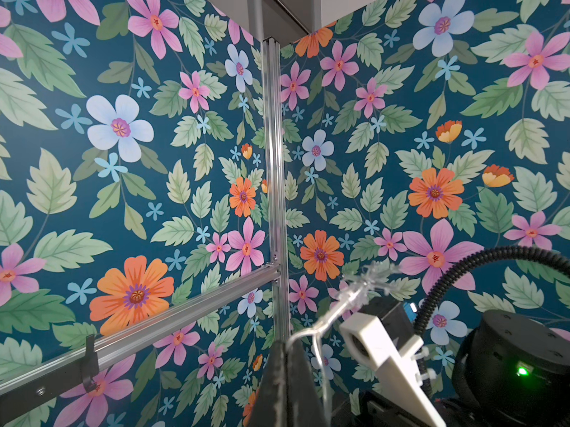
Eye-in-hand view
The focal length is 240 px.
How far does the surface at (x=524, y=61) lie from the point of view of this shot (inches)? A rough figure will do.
around 14 in

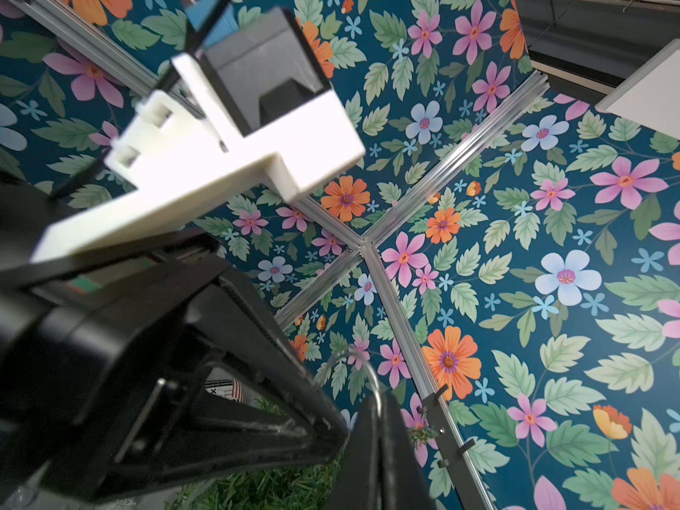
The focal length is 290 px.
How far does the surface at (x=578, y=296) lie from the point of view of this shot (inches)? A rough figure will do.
around 16 in

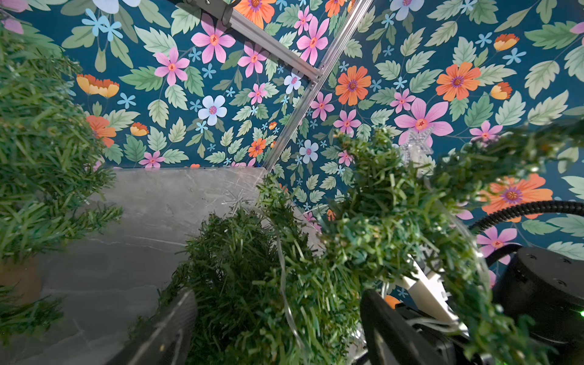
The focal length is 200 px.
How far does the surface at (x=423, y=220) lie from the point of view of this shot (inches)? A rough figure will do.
around 4 in

